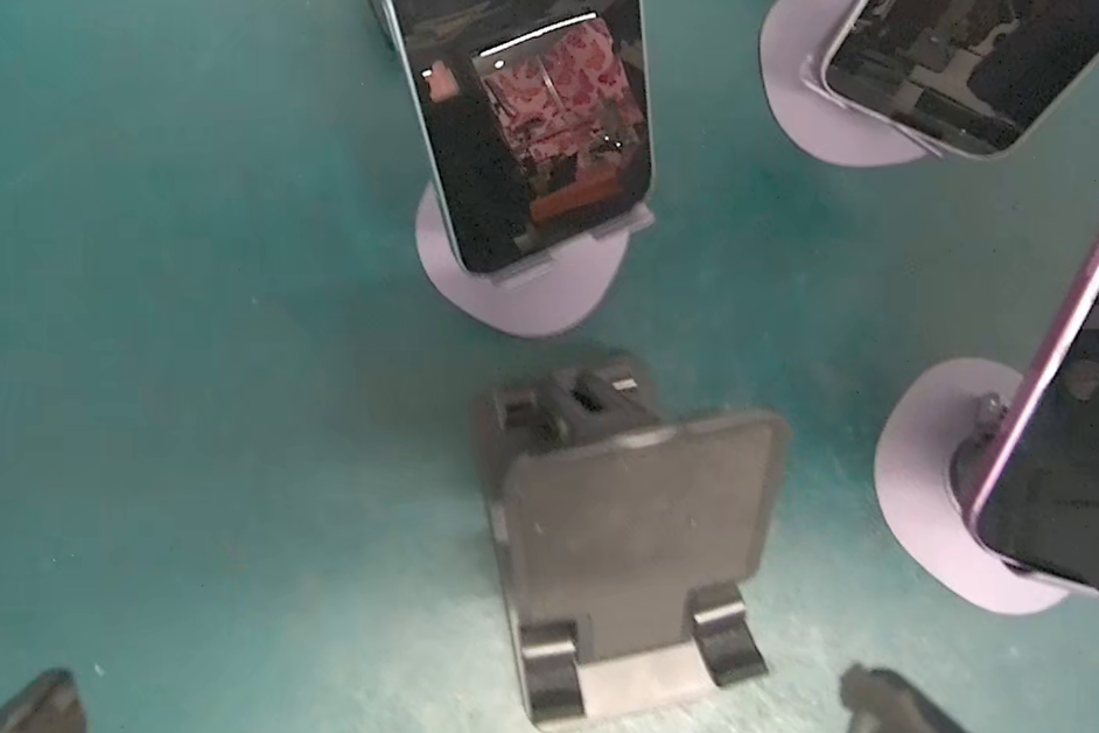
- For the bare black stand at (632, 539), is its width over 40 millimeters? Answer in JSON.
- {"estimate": true}
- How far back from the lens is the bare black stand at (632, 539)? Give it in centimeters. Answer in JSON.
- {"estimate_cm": 19.9}
